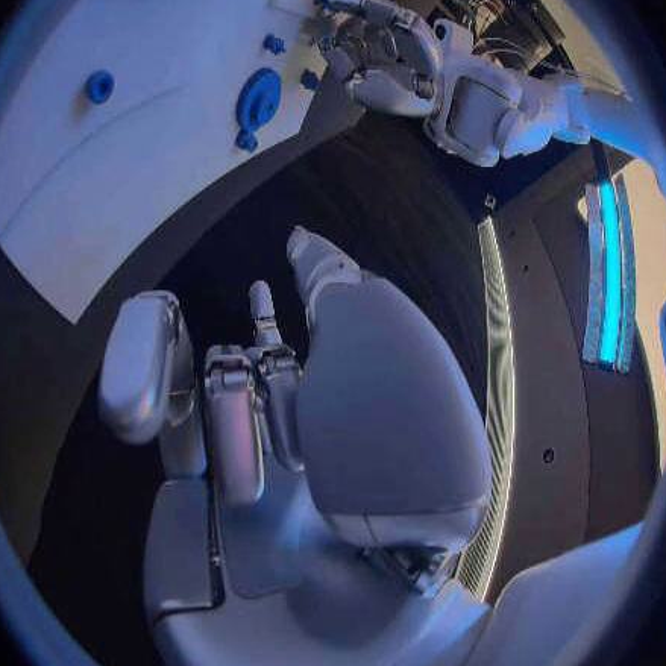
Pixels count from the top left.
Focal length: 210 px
how far away is the point at <298, 108> from the camera in this shot
Answer:
235 mm
How far off is the point at <184, 164> from whoever took this picture?
Answer:
132 mm
Tell me the distance from the viewpoint to the point at <202, 179>.
Answer:
171 mm
what's the real distance the point at <160, 140> to the point at <184, 164>
Answer:
42 mm
Can you measure the point at <181, 132> to the point at <153, 241>?
Answer:
108 mm
Which is closest to the camera between the point at <181, 132> and the point at <153, 241>?
Answer:
the point at <181, 132>
How far does the camera sit from the point at <172, 144>?
Answer:
105 mm
What's the depth of the point at <160, 140> in this frame?
Answer:
91 mm
